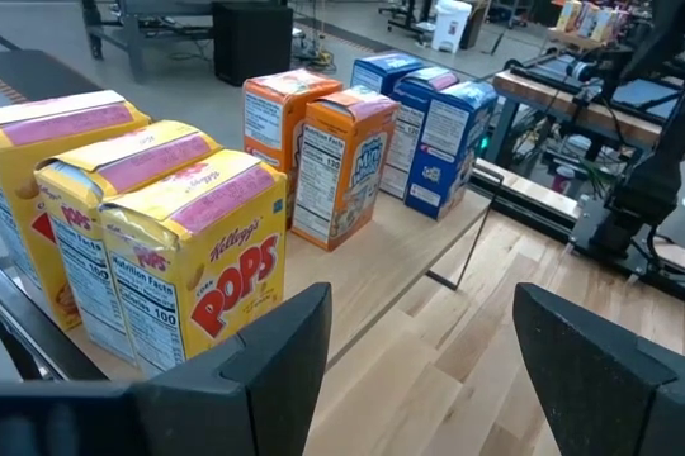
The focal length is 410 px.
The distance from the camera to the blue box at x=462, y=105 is 358 mm.
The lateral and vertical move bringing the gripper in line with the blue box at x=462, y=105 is 51 mm to the right and 36 mm up.
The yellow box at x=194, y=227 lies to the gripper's left.
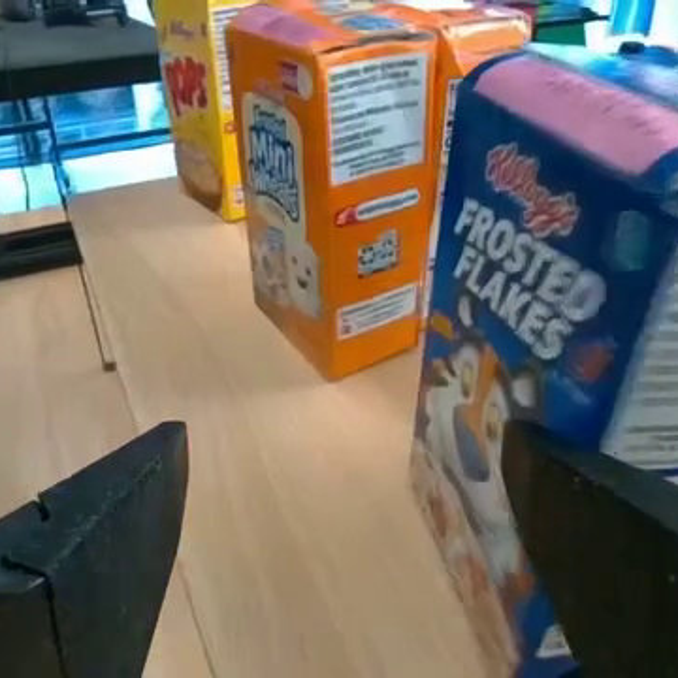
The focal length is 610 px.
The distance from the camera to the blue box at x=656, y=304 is 77 mm.
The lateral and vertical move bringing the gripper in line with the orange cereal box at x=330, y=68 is 1 mm to the left and 67 mm up.
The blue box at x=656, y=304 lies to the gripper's right.
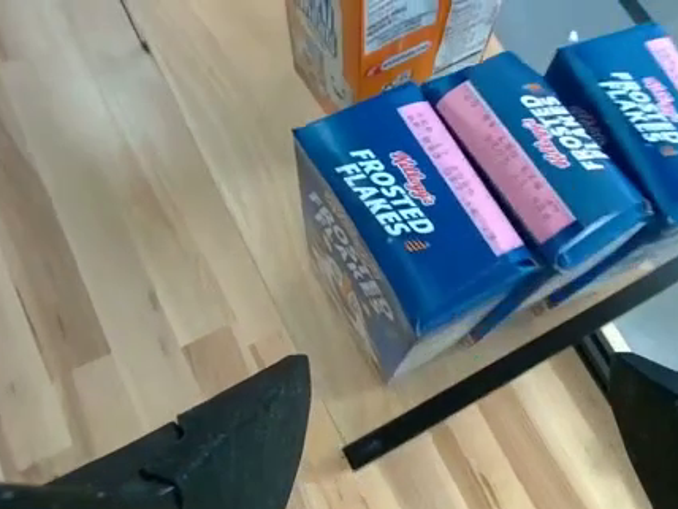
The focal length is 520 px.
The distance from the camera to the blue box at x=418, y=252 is 140 mm.
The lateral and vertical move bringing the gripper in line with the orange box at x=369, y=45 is 30 mm to the left and 74 mm up.
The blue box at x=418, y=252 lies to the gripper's left.
